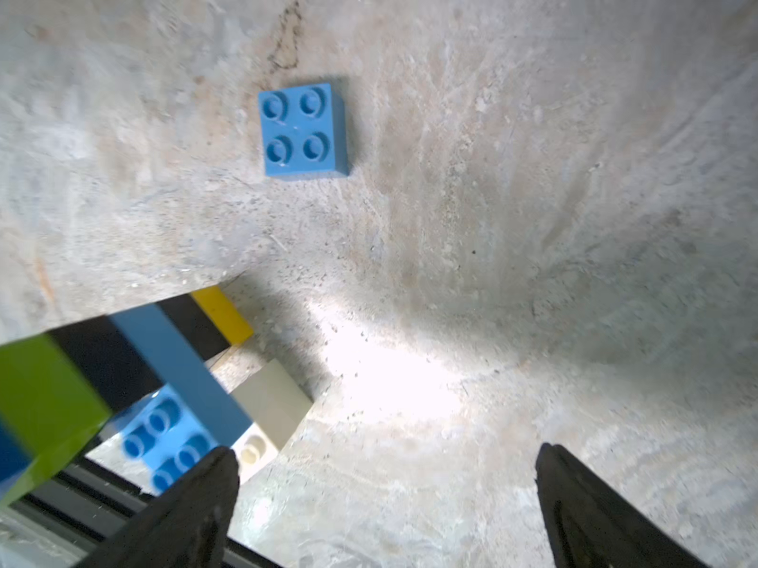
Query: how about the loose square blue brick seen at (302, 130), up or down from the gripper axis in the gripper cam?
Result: Nudge it up.
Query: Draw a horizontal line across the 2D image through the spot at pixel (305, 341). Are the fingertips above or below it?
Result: In the 2D image, the fingertips are below the spot at pixel (305, 341).
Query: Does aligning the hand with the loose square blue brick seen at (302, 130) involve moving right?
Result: No
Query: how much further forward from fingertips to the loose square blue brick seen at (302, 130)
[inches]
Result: Approx. 3.2in.
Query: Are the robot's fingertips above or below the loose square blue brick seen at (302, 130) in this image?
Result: In the image, the robot's fingertips are below the loose square blue brick seen at (302, 130).
